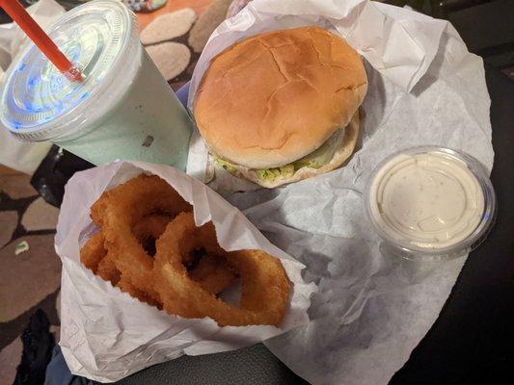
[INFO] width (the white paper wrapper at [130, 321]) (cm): 13.7
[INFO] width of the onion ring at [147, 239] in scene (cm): 8.9
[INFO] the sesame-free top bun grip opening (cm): 10.8
